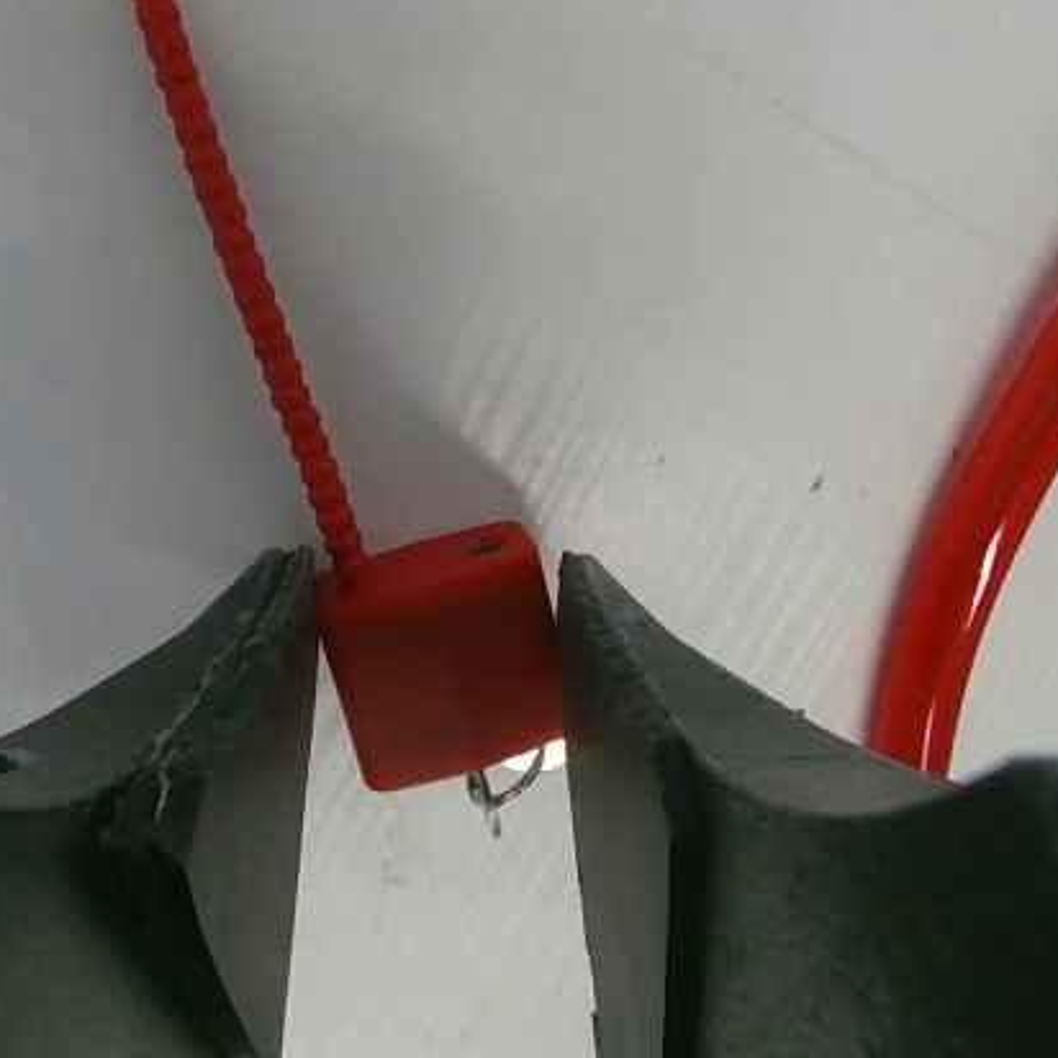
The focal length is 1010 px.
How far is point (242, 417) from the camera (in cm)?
14.5
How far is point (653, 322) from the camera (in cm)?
15.6
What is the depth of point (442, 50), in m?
0.139
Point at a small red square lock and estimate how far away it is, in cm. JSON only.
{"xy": [442, 653], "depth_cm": 14.1}
